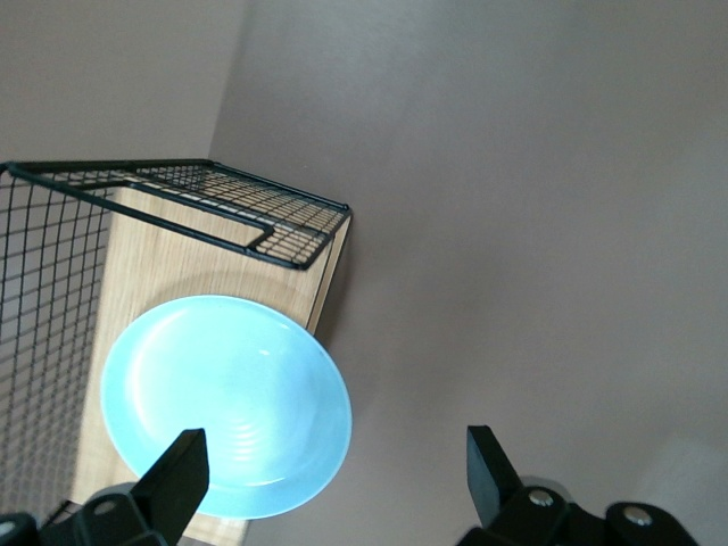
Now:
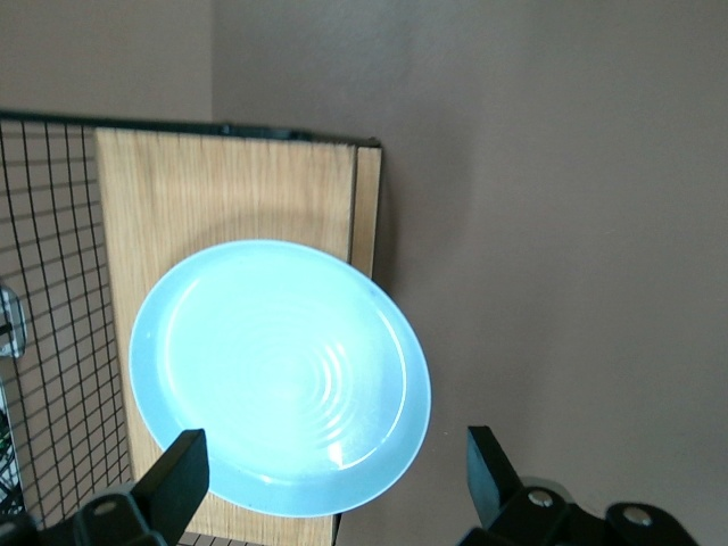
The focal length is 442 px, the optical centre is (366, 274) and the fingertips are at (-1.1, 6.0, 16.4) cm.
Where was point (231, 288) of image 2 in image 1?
[207, 326]
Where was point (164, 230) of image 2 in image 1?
[160, 265]
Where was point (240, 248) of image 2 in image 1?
[224, 300]
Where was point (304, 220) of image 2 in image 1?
[279, 286]
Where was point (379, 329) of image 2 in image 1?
[319, 381]
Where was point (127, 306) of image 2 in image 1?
[111, 319]
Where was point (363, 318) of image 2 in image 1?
[308, 371]
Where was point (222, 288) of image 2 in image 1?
[199, 325]
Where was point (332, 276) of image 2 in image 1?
[291, 336]
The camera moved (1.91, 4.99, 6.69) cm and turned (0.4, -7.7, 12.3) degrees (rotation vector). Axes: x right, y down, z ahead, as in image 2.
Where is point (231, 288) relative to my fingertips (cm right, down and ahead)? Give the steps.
Match in image 1: (207, 326)
Lens distortion: small
Without the rotation = (207, 326) rotated by (-0.4, 7.7, -12.3) degrees = (285, 353)
Shift in y = 353 - 288 = 65 px
Pixels from centre = 353 - 274 = 79 px
Depth = (focal length · move down - pixels from centre · move ahead) / shift = (442 · 4.99 - 79 · 6.69) / 65 = (2205.58 - 528.51) / 65 = 1677.07 / 65 = 25.8 cm
Right of the camera = (x - centre x) · depth / focal length = (231 - 366) · 25.8 / 442 = -7.9 cm
Down from the camera = (y - centre y) · depth / focal length = (288 - 274) · 25.8 / 442 = 0.8 cm
From the fingertips = (right, down, depth) - fingertips = (-7.9, 0.8, 25.8) - (-1.1, 6.0, 16.4) = (-6.8, -5.2, 9.4) cm
Would the fingertips close on that exact spot? no
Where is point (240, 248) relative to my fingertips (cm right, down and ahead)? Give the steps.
Match in image 1: (224, 300)
Lens distortion: small
Without the rotation = (224, 300) rotated by (-0.4, 7.7, -12.3) degrees = (295, 325)
Shift in y = 325 - 248 = 77 px
Pixels from centre = 325 - 274 = 51 px
Depth = (focal length · move down - pixels from centre · move ahead) / shift = (442 · 4.99 - 51 · 6.69) / 77 = (2205.58 - 341.19) / 77 = 1864.39 / 77 = 24.2 cm
Right of the camera = (x - centre x) · depth / focal length = (240 - 366) · 24.2 / 442 = -6.9 cm
Down from the camera = (y - centre y) · depth / focal length = (248 - 274) · 24.2 / 442 = -1.4 cm
From the fingertips = (right, down, depth) - fingertips = (-6.9, -1.4, 24.2) - (-1.1, 6.0, 16.4) = (-5.8, -7.4, 7.8) cm
Would the fingertips close on that exact spot? no
